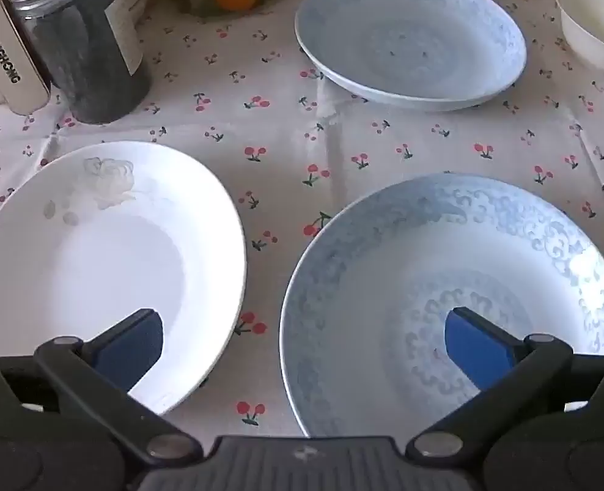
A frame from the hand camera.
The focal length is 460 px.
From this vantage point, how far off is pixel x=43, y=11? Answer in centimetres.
21.2
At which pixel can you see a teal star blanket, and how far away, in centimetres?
not in frame
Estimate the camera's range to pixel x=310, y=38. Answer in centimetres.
30.8
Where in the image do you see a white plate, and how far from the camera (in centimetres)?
x=104, y=274, 24.2 cm
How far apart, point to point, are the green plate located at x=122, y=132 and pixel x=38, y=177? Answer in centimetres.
not visible
